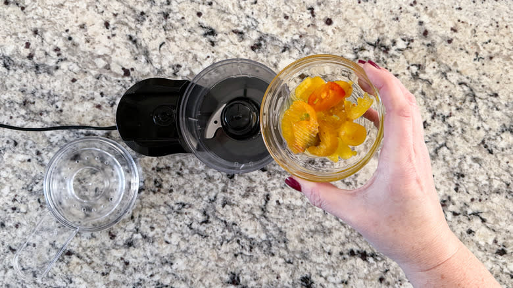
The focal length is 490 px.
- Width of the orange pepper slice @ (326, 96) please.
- Looks like 21mm.
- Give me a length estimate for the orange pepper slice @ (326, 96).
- Looks like 33mm.
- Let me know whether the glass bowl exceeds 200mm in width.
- nope
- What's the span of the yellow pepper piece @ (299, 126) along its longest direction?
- Best guess, 46mm.
